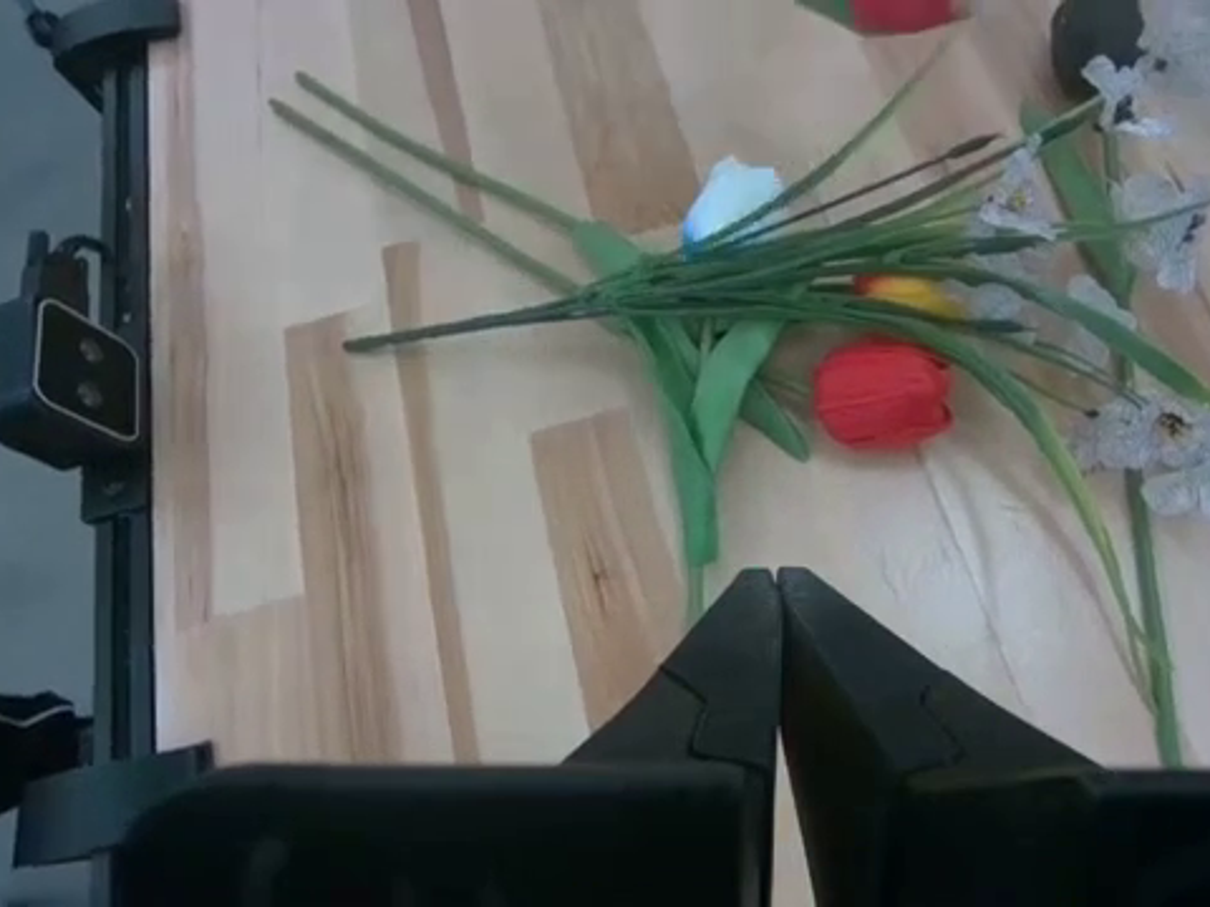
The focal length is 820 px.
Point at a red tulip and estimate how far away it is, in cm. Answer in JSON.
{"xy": [881, 376], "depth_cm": 26.7}
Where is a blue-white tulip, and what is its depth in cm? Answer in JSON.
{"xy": [739, 187], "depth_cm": 29.4}
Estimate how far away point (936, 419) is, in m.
0.270
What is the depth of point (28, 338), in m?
0.268
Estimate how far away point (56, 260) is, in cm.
30.5
